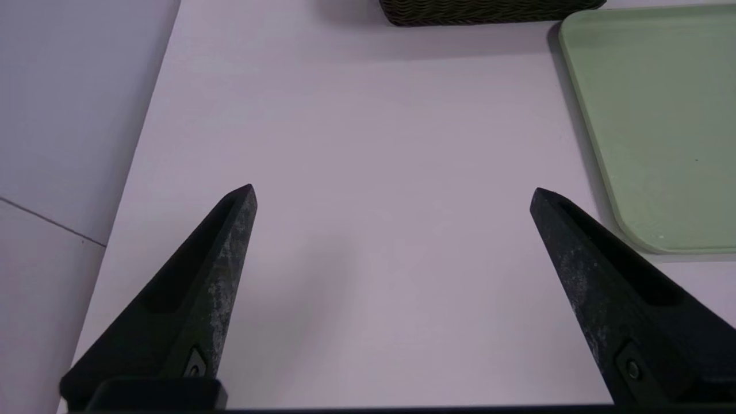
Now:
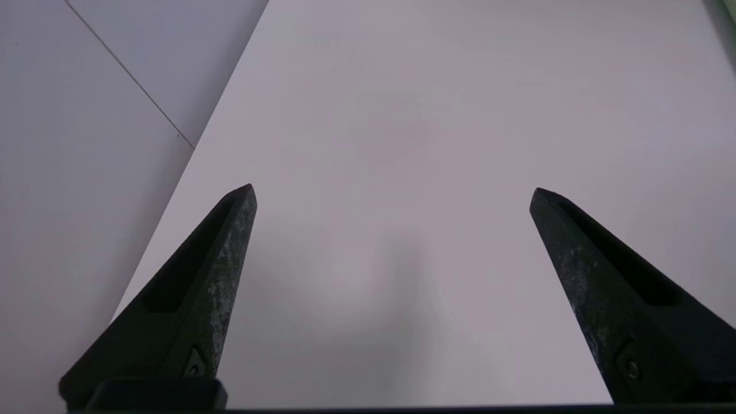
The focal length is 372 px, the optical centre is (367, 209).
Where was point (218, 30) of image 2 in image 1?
[114, 116]
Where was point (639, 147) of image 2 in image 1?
[512, 224]
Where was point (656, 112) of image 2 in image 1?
[525, 189]
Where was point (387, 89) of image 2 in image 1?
[297, 173]
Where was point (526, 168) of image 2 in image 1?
[424, 252]
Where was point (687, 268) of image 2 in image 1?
[546, 334]
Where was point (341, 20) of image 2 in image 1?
[245, 90]
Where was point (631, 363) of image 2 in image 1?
on the gripper
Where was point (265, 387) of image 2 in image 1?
out of view
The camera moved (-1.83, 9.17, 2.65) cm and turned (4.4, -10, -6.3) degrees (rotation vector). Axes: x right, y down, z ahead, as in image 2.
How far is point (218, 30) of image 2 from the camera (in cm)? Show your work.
Match in image 1: (114, 116)
Lens distortion: small
With the camera's turn undone = (114, 116) rotated by (-4.4, 10, 6.3) degrees = (211, 132)
Disparity in y = 132 - 30 = 102 px
Pixels from centre = 132 - 209 = -77 px
Depth = (focal length × move down - pixels from centre × move ahead) / disparity = (372 × 9.17 - (-77) × 2.65) / 102 = (3411.24 - (-204.05)) / 102 = 3615.29 / 102 = 35.4 cm
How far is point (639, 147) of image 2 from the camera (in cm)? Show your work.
Match in image 1: (512, 224)
Lens distortion: small
With the camera's turn undone = (512, 224) rotated by (-4.4, 10, 6.3) degrees = (590, 277)
Disparity in y = 277 - 147 = 130 px
Pixels from centre = 277 - 209 = 68 px
Depth = (focal length × move down - pixels from centre × move ahead) / disparity = (372 × 9.17 - 68 × 2.65) / 130 = (3411.24 - 180.2) / 130 = 3231.04 / 130 = 24.9 cm
